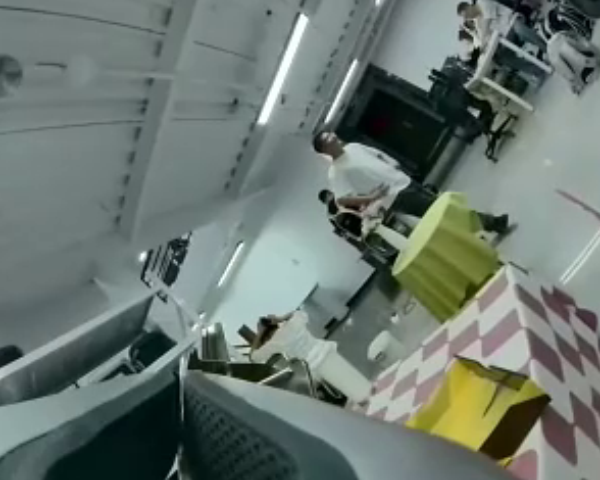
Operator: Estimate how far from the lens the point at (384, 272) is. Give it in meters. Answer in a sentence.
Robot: The point at (384, 272) is at a depth of 5.210 m.
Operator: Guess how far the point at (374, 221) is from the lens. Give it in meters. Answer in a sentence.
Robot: From where the picture was taken, the point at (374, 221) is about 2.241 m away.
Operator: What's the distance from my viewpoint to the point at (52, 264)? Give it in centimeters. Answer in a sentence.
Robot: The depth of the point at (52, 264) is 204.7 cm.
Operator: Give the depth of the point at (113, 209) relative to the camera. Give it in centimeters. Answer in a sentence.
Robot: The distance between the lens and the point at (113, 209) is 256.2 cm.
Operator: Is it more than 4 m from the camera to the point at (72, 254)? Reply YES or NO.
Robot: NO
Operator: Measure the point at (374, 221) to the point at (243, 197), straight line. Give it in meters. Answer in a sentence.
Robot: In the real scene, the point at (374, 221) and the point at (243, 197) are separated by 2.967 m, point to point.
